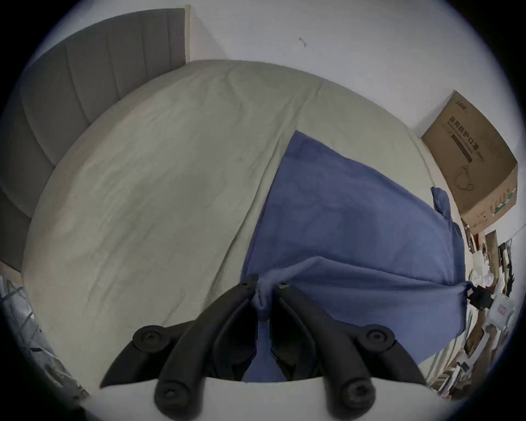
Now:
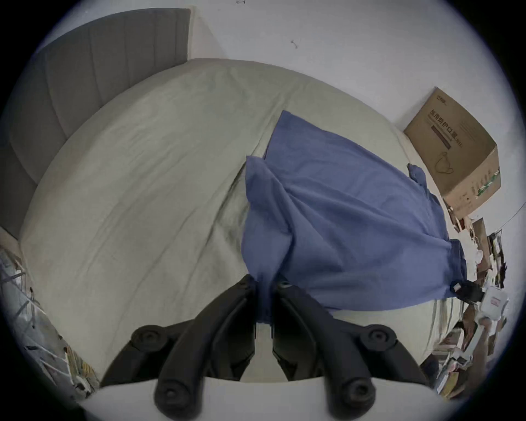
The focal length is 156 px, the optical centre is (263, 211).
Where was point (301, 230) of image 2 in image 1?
hidden
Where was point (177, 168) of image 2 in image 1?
[148, 241]
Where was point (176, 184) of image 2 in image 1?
[148, 266]
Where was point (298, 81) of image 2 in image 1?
[308, 87]
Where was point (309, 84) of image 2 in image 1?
[321, 89]
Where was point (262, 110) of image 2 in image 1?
[262, 134]
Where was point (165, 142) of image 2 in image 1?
[137, 196]
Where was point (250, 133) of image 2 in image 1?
[244, 177]
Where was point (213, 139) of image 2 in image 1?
[192, 191]
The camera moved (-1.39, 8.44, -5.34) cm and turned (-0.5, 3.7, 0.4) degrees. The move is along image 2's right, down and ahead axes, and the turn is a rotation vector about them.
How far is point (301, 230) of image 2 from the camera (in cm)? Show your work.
Match in image 1: hidden, so can't triangulate
Depth by eye ~ 15.1 cm
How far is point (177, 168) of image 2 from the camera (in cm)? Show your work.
Match in image 1: (148, 241)
Lens distortion: too large to triangulate
Depth by eye ~ 17.3 cm
